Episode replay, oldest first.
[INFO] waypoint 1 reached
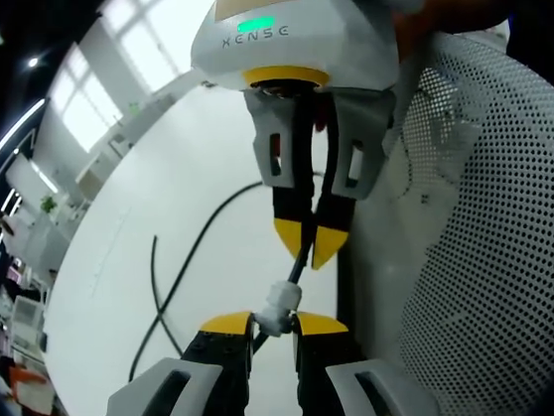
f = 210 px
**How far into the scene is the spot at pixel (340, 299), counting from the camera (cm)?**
20.8 centimeters

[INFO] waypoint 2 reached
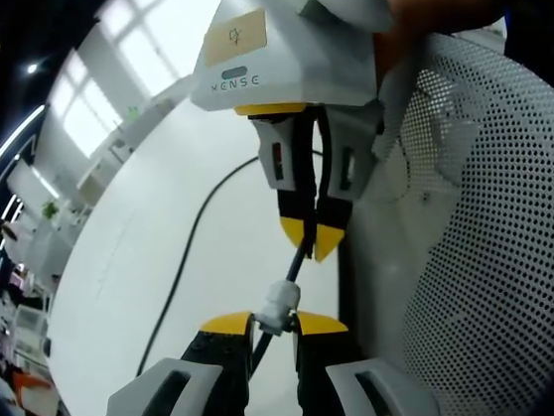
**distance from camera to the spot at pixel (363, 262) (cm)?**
23.0 centimeters

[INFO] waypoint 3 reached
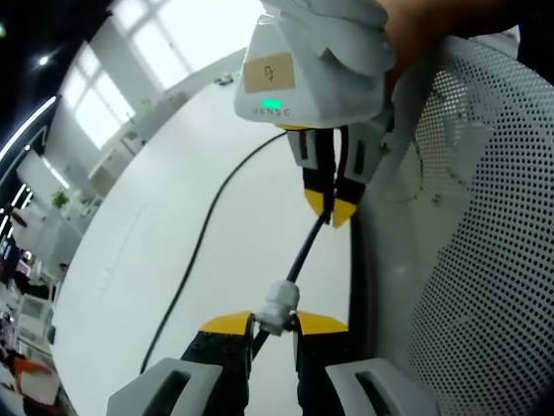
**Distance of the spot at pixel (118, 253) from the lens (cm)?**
45.4 centimeters

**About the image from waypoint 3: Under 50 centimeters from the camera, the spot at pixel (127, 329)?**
Yes

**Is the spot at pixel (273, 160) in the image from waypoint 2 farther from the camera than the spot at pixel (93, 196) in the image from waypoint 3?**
No

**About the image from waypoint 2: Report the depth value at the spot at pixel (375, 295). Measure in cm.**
19.9 centimeters

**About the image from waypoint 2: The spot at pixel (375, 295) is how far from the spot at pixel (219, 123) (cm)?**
71.3 centimeters

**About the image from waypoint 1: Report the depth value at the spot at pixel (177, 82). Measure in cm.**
214.0 centimeters

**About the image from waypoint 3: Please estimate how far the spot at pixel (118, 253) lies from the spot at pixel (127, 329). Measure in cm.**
25.6 centimeters

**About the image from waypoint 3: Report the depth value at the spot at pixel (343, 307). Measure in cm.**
20.2 centimeters

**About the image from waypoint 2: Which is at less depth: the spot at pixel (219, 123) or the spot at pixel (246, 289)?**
The spot at pixel (246, 289)

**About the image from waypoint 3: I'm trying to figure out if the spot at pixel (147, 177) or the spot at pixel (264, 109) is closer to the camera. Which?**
The spot at pixel (264, 109)

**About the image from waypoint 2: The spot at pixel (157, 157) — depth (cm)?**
76.7 centimeters

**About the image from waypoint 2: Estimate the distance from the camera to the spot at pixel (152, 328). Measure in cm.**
25.9 centimeters

